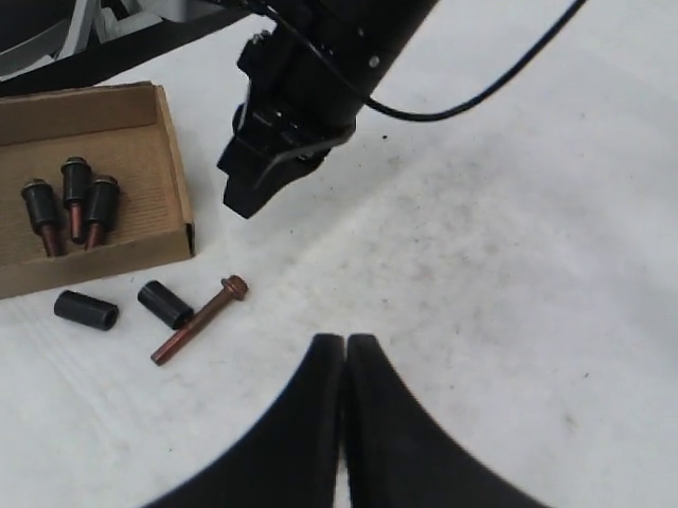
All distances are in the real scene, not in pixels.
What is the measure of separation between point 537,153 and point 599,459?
0.865 feet

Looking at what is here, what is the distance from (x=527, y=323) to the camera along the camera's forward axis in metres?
0.363

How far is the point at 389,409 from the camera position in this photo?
83mm

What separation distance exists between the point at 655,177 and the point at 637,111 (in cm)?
9.4

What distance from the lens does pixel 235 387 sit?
0.319m

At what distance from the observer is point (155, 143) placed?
44.4 centimetres

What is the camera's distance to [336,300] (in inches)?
14.31

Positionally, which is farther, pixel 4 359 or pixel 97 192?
pixel 97 192

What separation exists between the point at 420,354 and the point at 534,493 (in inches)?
3.90

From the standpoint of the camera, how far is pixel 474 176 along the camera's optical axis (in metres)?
0.451

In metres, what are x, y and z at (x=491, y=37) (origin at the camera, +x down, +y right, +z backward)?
(-0.217, 0.169, -0.587)

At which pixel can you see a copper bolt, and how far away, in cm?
(198, 319), 33.5 cm

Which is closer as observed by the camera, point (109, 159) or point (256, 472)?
point (256, 472)

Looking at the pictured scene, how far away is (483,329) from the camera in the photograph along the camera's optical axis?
35.8 cm

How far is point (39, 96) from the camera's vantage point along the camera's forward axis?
16.31 inches

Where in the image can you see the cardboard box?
[139, 159]

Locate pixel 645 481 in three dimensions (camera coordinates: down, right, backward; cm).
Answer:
(14.4, 17.6, -30.4)

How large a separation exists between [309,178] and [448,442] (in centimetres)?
36.9
